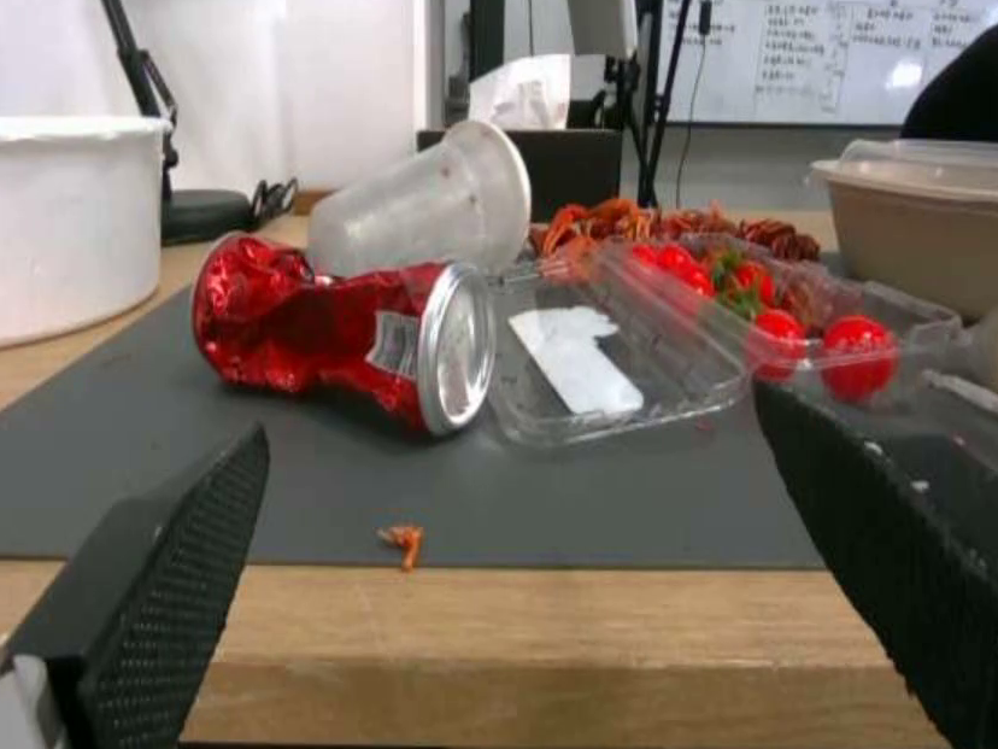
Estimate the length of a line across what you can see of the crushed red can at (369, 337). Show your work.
Actual span ≈ 14.0 cm
Edge pixels: (192, 314), (493, 354)
Apparent span = √((493 − 192)² + (354 − 314)²) = 304 px
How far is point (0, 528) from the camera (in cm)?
19.2
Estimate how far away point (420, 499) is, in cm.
20.4
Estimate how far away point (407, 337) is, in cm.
23.2
